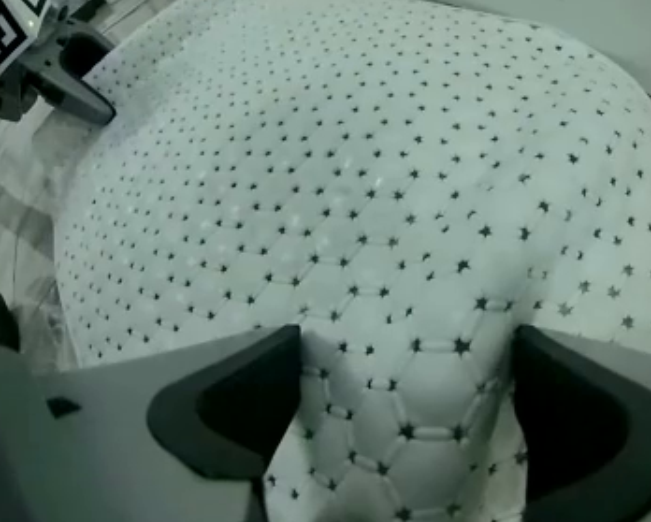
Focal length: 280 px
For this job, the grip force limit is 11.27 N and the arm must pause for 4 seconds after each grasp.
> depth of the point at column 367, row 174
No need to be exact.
14 cm
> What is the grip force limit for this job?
The grip force limit is 11.27 N.
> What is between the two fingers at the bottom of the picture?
Part of the pale, patterned soft surface is between the open fingers.
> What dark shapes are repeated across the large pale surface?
Small dark stars
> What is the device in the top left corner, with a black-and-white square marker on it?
Gripper
